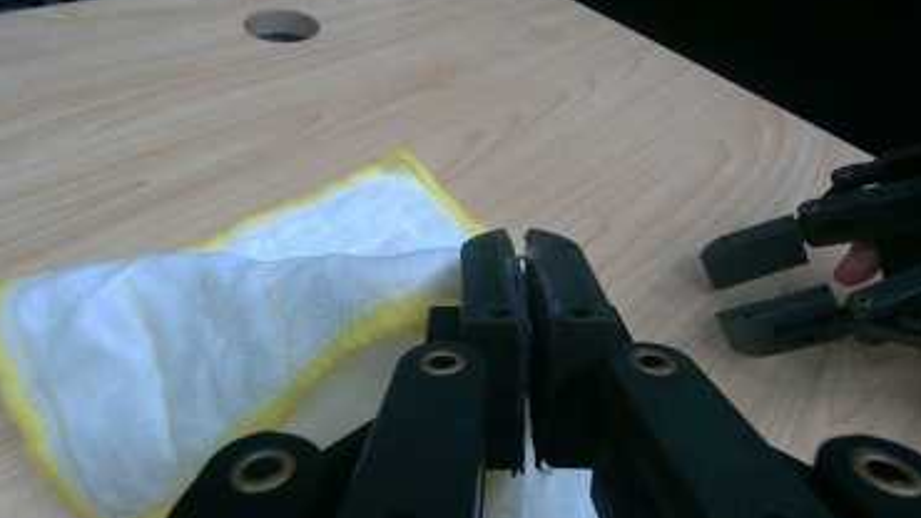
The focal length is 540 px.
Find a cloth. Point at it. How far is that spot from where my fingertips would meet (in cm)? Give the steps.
Where the fingertips would meet: at (511, 295), depth ≈ 11.4 cm
Cloth: at (155, 354), depth ≈ 17.7 cm
Ahead = object depth - fingertip depth = 17.7 - 11.4 = 6.3 cm
Right of the fingertips ≈ -11.1 cm
Down from the fingertips ≈ 2.4 cm
Straight-line distance = sqrt(ahead^2 + right^2 + down^2) = sqrt(6.3^2 + (-11.1)^2 + 2.4^2) = 13.0 cm
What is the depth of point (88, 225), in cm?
22.8
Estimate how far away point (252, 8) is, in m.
0.379
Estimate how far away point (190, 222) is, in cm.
23.7
